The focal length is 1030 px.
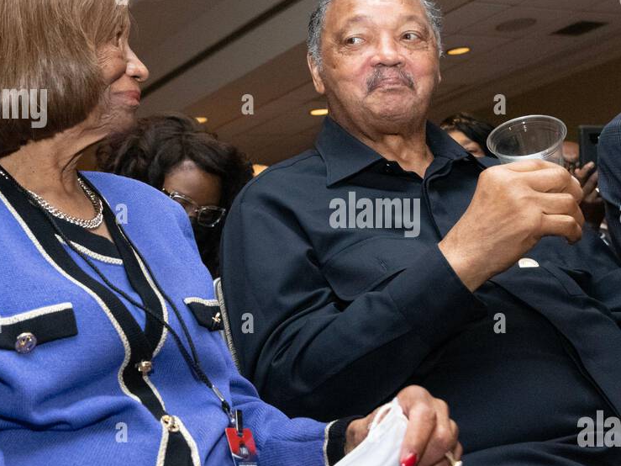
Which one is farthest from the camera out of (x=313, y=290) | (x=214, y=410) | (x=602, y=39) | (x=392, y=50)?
(x=602, y=39)

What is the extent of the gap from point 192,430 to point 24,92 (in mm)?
473

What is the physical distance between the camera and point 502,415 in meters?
1.47

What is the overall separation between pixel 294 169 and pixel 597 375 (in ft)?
2.01

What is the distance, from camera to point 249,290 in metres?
1.61

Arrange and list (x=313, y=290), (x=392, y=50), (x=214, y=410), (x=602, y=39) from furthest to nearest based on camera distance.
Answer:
(x=602, y=39) > (x=392, y=50) > (x=313, y=290) > (x=214, y=410)

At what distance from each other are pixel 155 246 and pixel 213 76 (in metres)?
8.06

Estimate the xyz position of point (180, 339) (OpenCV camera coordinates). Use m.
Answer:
(-0.17, 0.14, 1.35)

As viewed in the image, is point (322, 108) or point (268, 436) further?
point (322, 108)

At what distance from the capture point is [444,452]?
4.00 feet

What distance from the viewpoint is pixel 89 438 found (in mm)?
1208

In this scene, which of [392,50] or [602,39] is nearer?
[392,50]

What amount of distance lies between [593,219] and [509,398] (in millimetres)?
1844

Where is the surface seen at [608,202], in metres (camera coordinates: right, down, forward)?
(0.55, -0.06, 1.87)

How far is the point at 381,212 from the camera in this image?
172 centimetres

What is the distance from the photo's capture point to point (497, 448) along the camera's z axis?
1410 mm

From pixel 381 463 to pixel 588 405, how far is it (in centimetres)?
52

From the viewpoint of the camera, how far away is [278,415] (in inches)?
57.7

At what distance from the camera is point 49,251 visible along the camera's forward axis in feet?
4.20

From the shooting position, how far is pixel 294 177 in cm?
175

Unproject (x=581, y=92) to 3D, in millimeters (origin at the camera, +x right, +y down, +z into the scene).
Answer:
(2413, -1257, 9090)

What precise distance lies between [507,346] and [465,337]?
0.22ft
